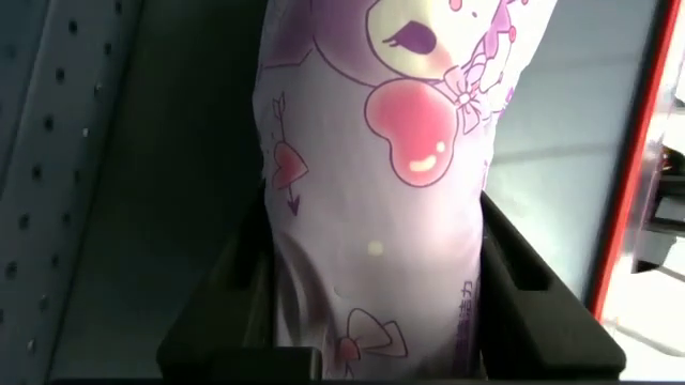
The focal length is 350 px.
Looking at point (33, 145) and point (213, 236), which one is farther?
point (213, 236)

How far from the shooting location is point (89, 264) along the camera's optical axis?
0.21m

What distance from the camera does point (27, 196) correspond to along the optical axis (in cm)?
17.4

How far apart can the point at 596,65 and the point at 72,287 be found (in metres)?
0.33

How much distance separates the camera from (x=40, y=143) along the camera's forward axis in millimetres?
173

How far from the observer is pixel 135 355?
0.22 meters

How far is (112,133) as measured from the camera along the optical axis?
0.21 meters

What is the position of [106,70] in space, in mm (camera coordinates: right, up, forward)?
(-133, 73, 197)

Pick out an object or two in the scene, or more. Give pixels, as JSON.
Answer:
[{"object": "pack", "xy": [386, 160]}]

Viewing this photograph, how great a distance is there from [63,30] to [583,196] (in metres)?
0.28

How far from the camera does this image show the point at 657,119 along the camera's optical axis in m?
0.19

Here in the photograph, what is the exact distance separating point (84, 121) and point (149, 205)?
57mm

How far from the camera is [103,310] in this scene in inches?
8.41

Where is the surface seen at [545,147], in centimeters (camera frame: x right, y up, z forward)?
(11.3, 2.9, 19.3)

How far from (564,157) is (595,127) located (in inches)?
0.91

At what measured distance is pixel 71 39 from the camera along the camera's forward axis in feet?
0.57

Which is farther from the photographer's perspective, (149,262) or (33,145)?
(149,262)
